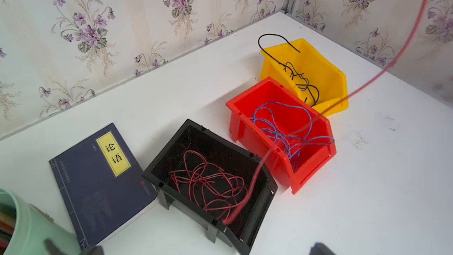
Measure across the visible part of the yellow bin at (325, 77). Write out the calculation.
Physical size ≈ 19.3 cm
Edges: (264, 49), (346, 95)
Size in the image = √((346 − 264)² + (95 − 49)²) = 94 px
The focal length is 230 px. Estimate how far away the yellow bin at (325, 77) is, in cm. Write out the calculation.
Depth = focal length × physical size / size in the image = 230 × 19.3 / 94 = 47.2 cm
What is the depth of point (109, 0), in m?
0.480
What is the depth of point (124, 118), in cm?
50.0
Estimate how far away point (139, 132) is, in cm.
47.9
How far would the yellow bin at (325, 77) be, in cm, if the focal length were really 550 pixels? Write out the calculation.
Depth = focal length × physical size / size in the image = 550 × 19.3 / 94 = 112.9 cm
